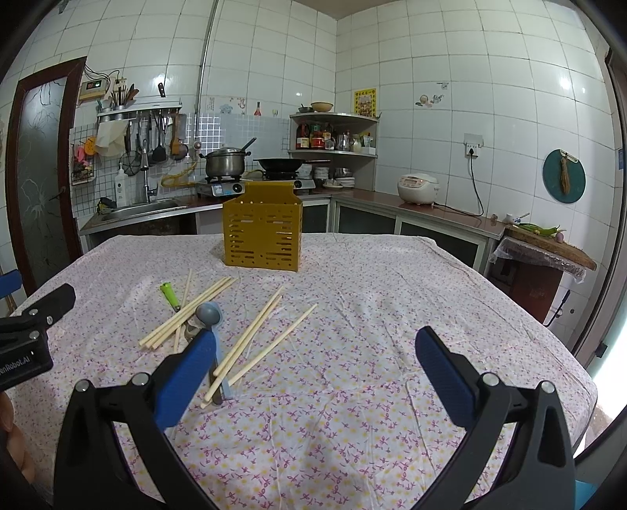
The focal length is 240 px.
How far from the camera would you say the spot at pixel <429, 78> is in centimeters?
133.4 cm
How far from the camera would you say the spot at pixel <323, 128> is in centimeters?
190.0 cm
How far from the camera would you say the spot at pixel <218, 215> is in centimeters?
119.1 cm
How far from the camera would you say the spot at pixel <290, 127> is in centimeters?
188.6 cm
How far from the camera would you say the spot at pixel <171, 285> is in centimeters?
38.1 cm
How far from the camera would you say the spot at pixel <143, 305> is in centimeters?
31.7 cm
